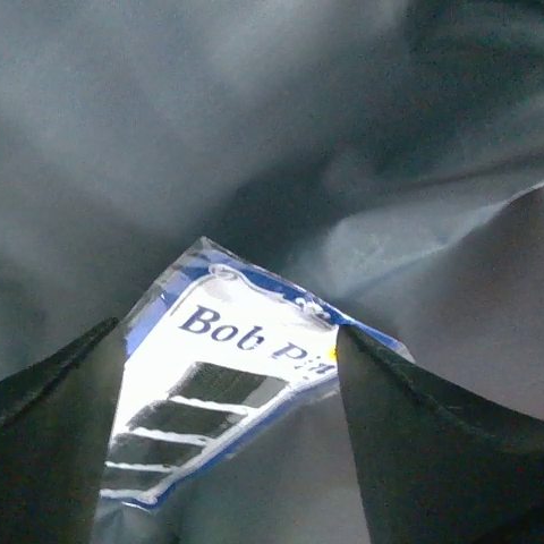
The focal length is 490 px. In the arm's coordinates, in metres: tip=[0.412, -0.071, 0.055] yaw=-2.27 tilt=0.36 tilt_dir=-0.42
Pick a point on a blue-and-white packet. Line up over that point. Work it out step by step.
Blue-and-white packet: pixel (226, 367)
Where the gripper would land: (227, 321)
Offset right in the picture ≈ -0.001 m
Offset up in the picture ≈ -0.023 m
Picture right, in the arm's axes = (cos(yaw), sin(yaw)) = (cos(-2.27), sin(-2.27)) = (-0.644, -0.765)
Picture up, in the arm's axes = (-sin(yaw), cos(yaw)) = (0.765, -0.644)
Move = offset right × picture right + offset up × picture up = -0.001 × (-0.644, -0.765) + (-0.023) × (0.765, -0.644) = (-0.017, 0.016) m
Goal = tip + move = (0.412, -0.071) + (-0.017, 0.016) = (0.395, -0.055) m
Length of the move = √((-0.017)² + 0.016²) = 0.023 m
Lined up before the move (within 0.02 m)? 0.023 ≥ 0.02, so no
